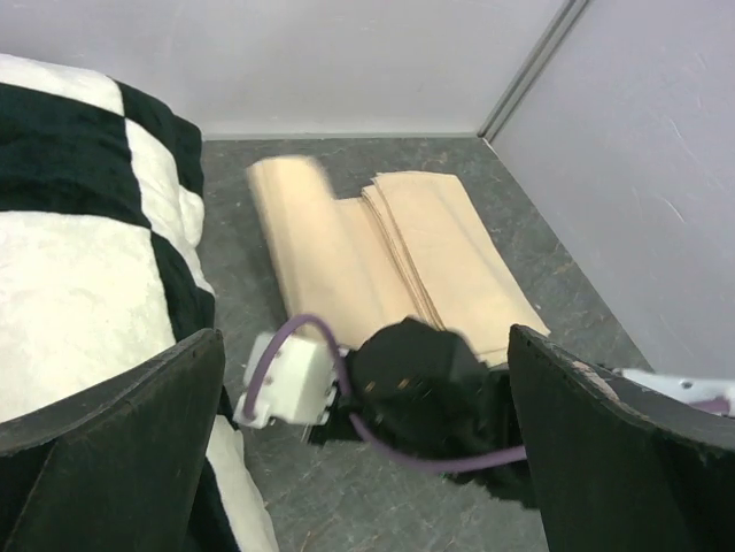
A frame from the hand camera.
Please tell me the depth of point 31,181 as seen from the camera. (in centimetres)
~34.1 cm.

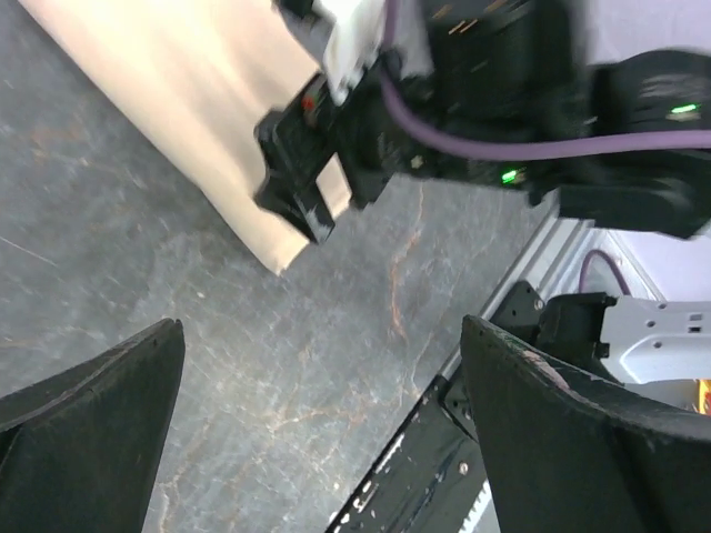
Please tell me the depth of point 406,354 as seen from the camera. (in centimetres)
~49.4 cm.

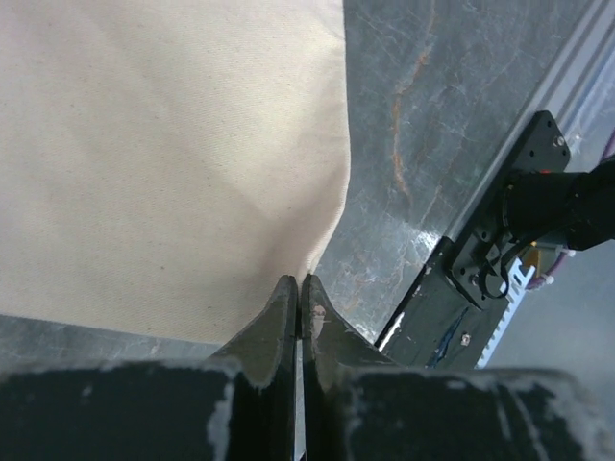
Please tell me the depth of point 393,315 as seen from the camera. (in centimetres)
~33.5 cm.

